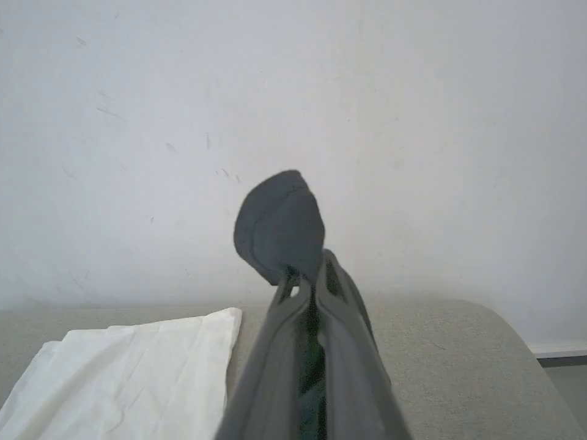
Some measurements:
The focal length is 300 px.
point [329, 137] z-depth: 46 cm.
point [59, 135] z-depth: 50 cm.
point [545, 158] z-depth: 44 cm.
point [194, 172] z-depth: 51 cm.
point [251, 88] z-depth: 43 cm.
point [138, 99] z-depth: 46 cm.
